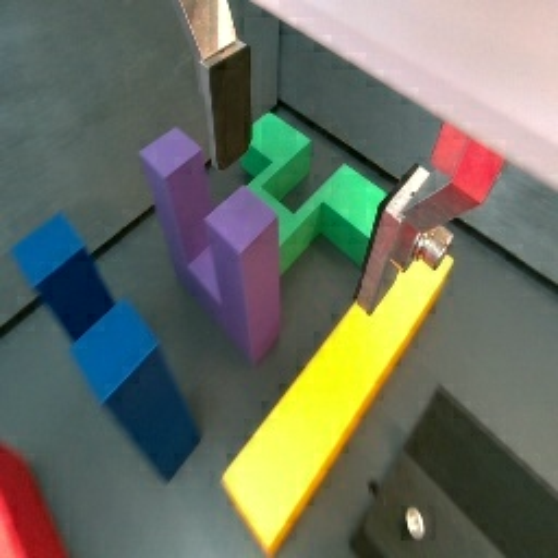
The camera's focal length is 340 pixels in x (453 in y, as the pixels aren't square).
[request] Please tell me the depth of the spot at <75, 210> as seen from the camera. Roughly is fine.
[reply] About 301 mm.
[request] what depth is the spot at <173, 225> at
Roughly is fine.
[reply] About 244 mm.
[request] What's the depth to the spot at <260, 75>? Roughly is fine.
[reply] About 384 mm.
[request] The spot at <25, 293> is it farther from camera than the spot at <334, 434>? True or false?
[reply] True.
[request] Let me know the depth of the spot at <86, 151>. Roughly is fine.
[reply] About 305 mm.
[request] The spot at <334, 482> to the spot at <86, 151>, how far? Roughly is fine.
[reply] About 292 mm.
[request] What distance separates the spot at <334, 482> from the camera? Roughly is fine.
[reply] About 220 mm.
